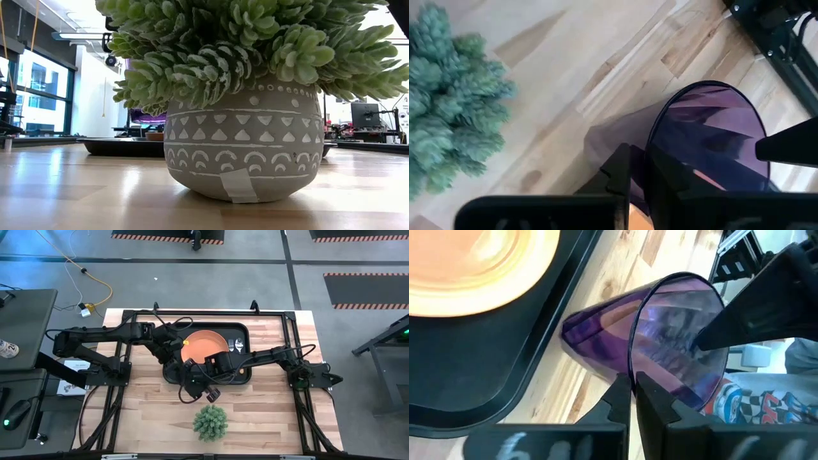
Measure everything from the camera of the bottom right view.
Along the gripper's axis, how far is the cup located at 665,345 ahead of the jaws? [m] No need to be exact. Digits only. 0.05
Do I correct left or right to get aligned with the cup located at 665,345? right
